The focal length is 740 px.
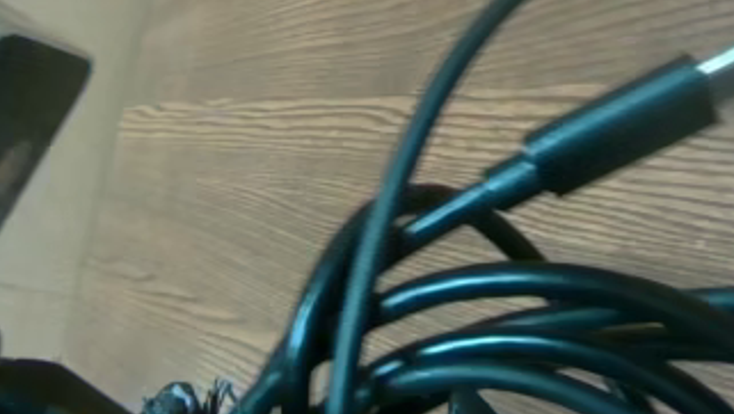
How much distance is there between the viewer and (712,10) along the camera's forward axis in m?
0.297

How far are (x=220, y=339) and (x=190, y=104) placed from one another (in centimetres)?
24.4

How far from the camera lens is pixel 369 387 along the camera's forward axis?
106 millimetres

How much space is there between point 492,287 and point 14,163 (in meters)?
0.075

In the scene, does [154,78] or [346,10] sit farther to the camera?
[154,78]

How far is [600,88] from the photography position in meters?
0.333

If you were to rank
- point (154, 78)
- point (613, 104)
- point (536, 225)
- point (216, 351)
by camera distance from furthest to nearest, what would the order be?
point (154, 78), point (216, 351), point (536, 225), point (613, 104)

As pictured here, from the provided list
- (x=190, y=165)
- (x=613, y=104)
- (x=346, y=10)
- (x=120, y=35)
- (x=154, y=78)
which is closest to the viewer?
(x=613, y=104)

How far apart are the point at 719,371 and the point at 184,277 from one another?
455 millimetres

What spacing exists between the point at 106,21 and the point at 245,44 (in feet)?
0.989

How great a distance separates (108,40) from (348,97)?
47.5cm

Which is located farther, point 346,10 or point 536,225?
point 346,10

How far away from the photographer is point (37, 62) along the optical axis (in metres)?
0.102

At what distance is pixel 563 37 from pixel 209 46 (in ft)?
1.368

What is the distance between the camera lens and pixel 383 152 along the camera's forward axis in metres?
0.447

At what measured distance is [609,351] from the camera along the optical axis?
100 mm

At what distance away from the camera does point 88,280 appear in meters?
0.820

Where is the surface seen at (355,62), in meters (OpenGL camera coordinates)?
(-0.008, 0.096, -0.488)

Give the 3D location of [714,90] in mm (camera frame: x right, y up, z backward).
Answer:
(41, 14, -89)

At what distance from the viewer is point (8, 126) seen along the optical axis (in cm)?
10.3

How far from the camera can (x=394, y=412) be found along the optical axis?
0.108 metres

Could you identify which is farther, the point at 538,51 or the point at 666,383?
the point at 538,51

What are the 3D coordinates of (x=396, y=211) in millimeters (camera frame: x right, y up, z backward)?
(4, 0, -102)
